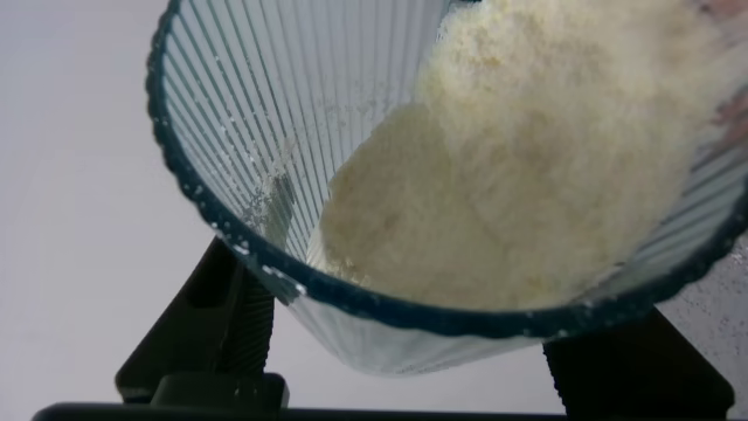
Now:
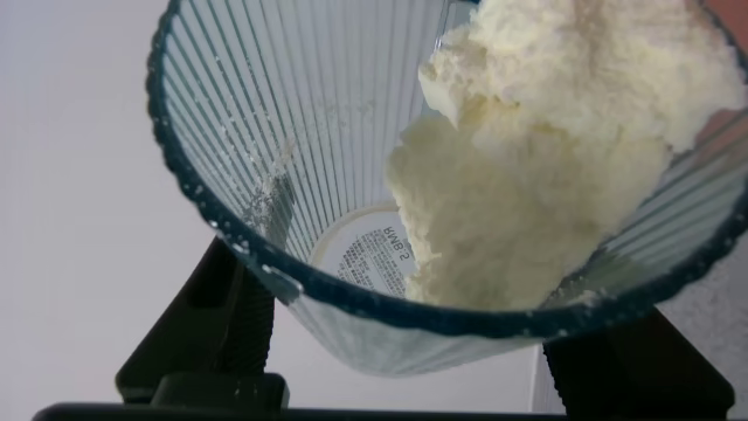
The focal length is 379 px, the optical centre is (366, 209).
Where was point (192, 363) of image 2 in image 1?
on the gripper
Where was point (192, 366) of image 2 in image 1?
on the gripper
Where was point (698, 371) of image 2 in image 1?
on the gripper
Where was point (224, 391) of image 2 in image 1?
on the gripper
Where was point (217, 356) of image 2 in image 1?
on the gripper
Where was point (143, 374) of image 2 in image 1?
on the gripper
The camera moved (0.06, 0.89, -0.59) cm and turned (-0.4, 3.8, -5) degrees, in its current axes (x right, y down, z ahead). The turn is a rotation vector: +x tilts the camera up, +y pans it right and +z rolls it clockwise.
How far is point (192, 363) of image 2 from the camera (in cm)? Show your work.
Match in image 1: it moves with the camera, so can't triangulate
Depth ≈ 6.7 cm
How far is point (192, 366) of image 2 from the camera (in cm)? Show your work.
Match in image 1: it moves with the camera, so can't triangulate
Depth ≈ 6.7 cm
